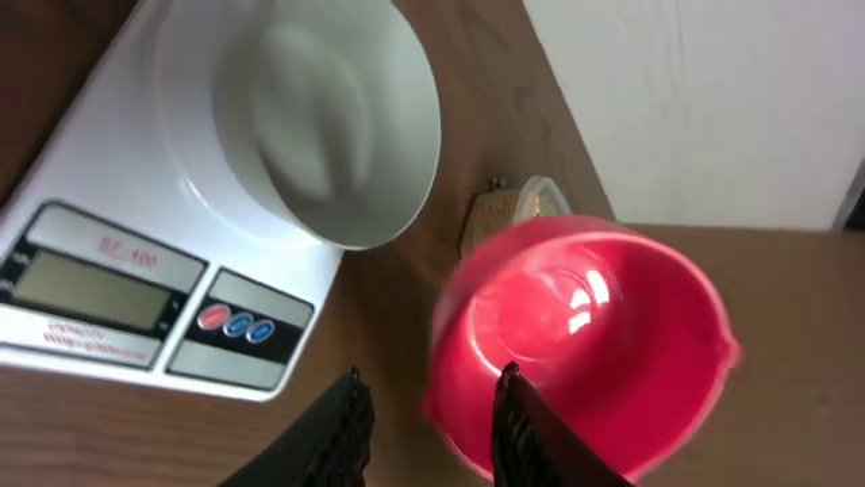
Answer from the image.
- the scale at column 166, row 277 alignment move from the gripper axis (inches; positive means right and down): -4.8, 1.1
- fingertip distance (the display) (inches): 6.4
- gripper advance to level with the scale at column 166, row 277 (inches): 3.9
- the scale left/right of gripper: left
